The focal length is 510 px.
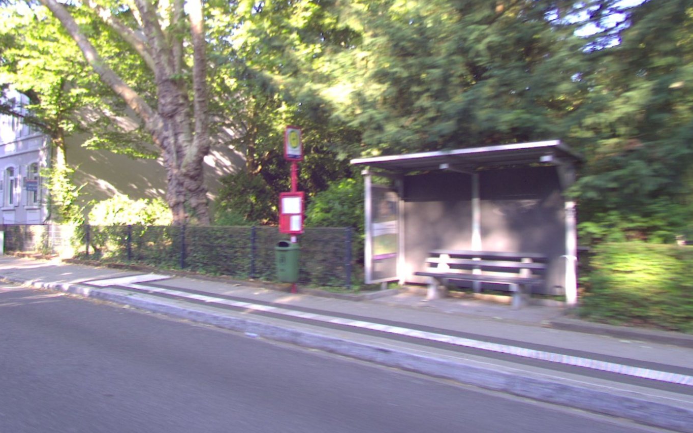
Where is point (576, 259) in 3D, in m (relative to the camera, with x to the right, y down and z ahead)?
(2.99, 0.54, 7.05)

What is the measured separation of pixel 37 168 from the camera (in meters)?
21.3

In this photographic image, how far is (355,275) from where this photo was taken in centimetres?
1103

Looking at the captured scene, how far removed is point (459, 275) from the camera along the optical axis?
872 cm

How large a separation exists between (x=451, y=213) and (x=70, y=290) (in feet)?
25.7

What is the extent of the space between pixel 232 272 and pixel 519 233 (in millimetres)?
5921

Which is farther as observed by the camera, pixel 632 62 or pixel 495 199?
pixel 495 199

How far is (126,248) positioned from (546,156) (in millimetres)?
10845

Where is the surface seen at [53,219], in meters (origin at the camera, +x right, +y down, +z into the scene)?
(-11.80, 0.13, 19.28)

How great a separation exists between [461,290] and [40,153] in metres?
20.3

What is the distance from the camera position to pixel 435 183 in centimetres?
959

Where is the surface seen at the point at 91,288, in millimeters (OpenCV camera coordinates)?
(-5201, 1435, 9876)

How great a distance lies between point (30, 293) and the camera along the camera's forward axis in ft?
32.7

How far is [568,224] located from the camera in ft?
27.2

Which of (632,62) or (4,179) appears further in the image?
(4,179)

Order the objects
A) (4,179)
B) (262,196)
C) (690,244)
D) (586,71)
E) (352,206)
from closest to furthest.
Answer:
(690,244), (586,71), (352,206), (262,196), (4,179)

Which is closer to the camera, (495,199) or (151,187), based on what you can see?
(495,199)

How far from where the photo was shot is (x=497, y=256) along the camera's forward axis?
8.90 meters

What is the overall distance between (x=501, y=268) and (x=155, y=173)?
68.3 ft

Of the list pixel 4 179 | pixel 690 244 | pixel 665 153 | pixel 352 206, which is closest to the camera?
pixel 690 244

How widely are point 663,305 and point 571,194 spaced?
2123 mm

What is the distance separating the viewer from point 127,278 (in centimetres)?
1130

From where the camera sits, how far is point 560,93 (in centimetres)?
800
